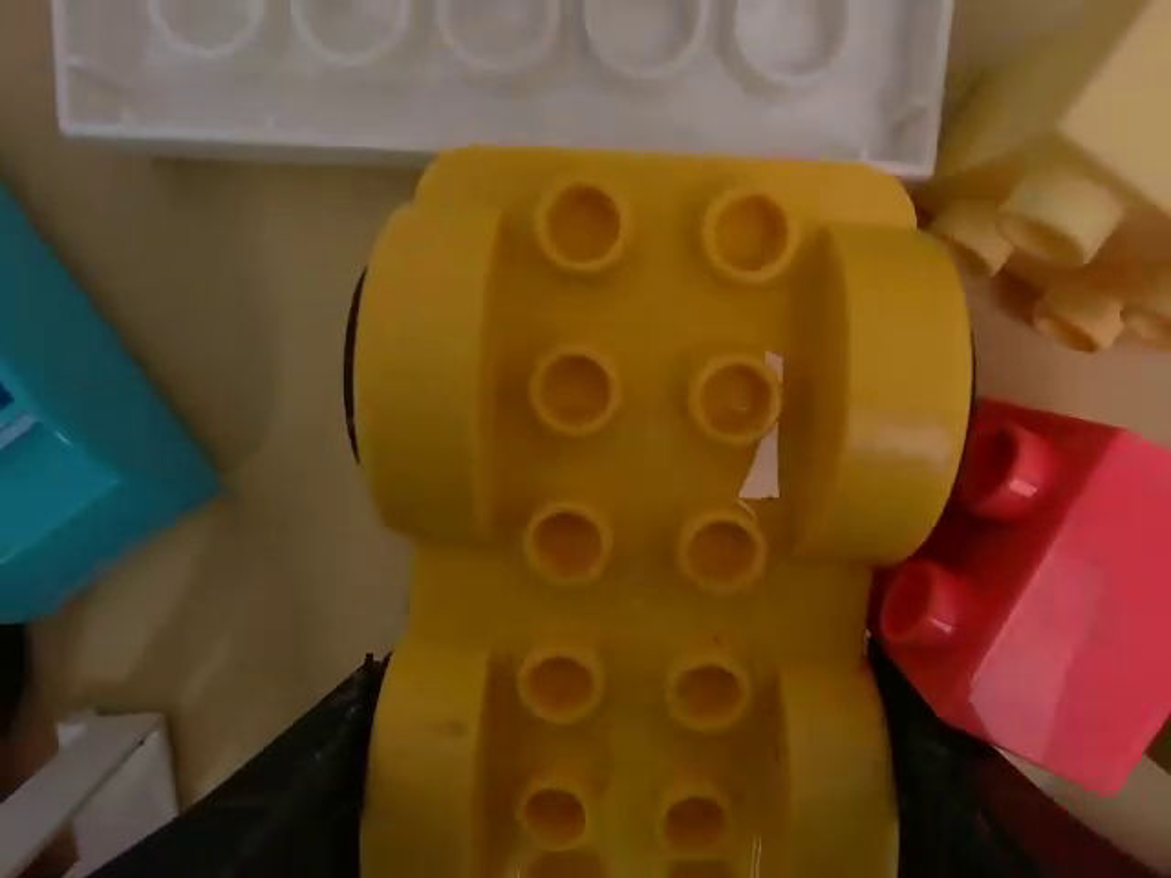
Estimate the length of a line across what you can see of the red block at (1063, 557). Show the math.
Physical size ~ 3.4 cm
Edge pixels: (980, 737), (1123, 430)
Size in pixels = sqrt((1123 - 980)**2 + (737 - 430)**2) = 339 px
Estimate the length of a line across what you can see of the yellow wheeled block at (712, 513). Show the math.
Physical size ~ 5.3 cm
Edge pixels: (379, 513), (941, 513)
Size in pixels = 941 - 379 = 562 px
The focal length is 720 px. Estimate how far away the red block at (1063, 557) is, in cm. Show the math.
Depth = focal length * physical size / size in pixels = 720 * 3.4 / 339 = 7.2 cm
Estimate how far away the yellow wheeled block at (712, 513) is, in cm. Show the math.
Depth = focal length * physical size / size in pixels = 720 * 5.3 / 562 = 6.8 cm
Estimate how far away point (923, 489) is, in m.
0.06
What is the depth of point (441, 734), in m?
0.07
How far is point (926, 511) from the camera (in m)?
0.07
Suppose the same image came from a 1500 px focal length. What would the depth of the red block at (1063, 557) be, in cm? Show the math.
Depth = focal length * physical size / size in pixels = 1500 * 3.4 / 339 = 15.0 cm
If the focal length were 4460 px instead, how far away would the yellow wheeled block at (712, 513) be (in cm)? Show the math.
Depth = focal length * physical size / size in pixels = 4460 * 5.3 / 562 = 42.1 cm
